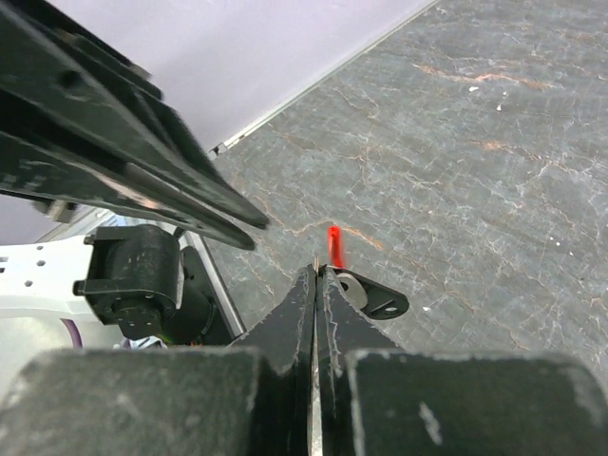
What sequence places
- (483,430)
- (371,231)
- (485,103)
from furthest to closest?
1. (485,103)
2. (371,231)
3. (483,430)

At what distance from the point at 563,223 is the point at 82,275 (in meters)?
0.42

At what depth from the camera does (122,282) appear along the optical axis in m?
0.34

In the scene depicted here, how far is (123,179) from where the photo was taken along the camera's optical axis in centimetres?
14.3

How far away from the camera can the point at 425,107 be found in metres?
0.51

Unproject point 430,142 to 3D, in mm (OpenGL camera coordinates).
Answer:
(148, 99, -473)

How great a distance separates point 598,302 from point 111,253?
40.6 centimetres

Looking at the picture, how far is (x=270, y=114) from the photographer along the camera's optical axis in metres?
0.61

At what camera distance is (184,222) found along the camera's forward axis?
15.5cm

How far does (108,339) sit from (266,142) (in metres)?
0.32

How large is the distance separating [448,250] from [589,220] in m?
0.12

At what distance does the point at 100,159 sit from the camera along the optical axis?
0.14 metres

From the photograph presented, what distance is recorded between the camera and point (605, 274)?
1.086 feet

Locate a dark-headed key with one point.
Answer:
(379, 304)

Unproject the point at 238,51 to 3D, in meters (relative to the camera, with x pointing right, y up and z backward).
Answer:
(-0.095, 0.260, -0.608)

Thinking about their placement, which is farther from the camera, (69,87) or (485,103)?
(485,103)

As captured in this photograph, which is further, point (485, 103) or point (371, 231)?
point (485, 103)

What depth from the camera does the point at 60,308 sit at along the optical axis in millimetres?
340
